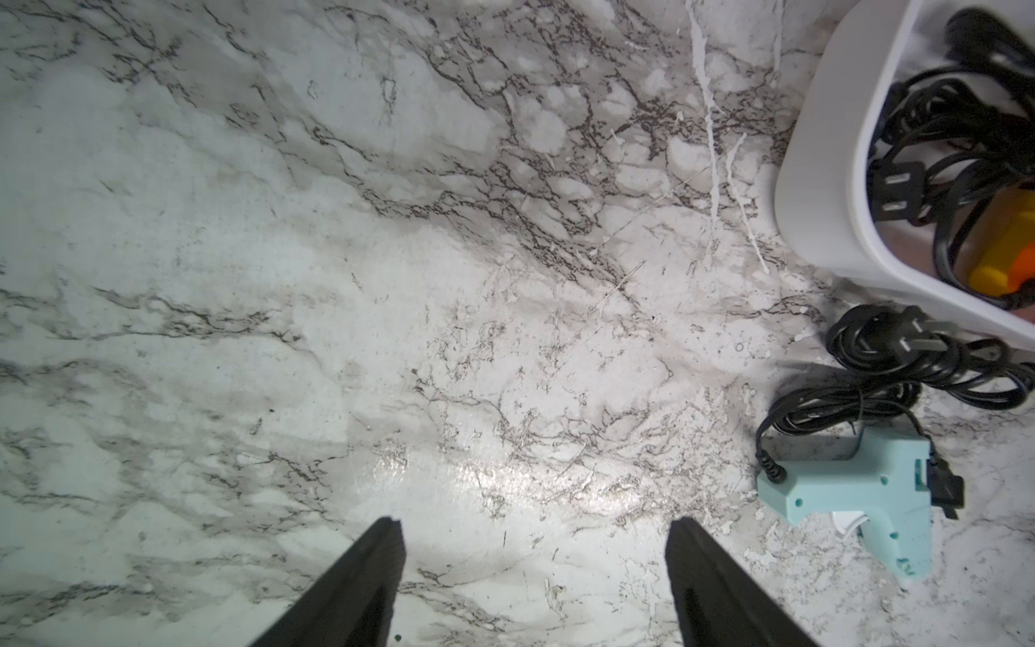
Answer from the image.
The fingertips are 12.1 cm off the work surface.
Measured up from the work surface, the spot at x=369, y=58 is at 0.0 cm.
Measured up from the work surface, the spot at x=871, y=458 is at 1.7 cm.
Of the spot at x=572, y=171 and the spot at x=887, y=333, the spot at x=572, y=171 is lower.
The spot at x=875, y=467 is 2.1 cm above the work surface.
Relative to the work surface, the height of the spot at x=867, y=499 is 2.7 cm.
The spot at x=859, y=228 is 6.2 cm above the work surface.
